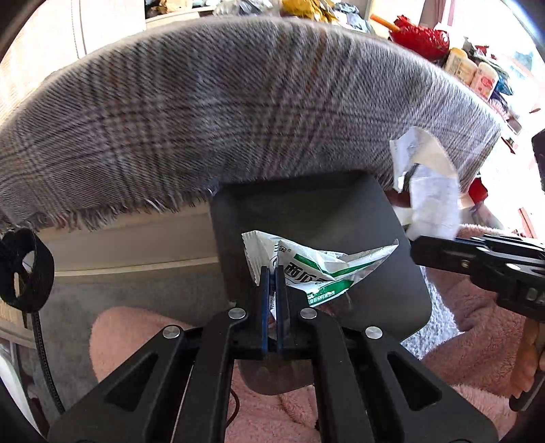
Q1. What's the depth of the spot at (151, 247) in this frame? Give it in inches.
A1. 11.3 inches

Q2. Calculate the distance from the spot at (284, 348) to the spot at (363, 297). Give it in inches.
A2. 5.0 inches

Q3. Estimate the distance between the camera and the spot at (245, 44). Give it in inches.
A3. 3.2 inches

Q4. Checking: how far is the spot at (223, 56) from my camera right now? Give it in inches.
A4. 3.4 inches

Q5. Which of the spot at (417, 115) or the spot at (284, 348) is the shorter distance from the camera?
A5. The spot at (284, 348)

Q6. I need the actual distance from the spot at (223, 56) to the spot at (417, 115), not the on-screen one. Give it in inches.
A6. 6.7 inches

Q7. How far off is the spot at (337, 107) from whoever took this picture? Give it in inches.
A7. 5.4 inches

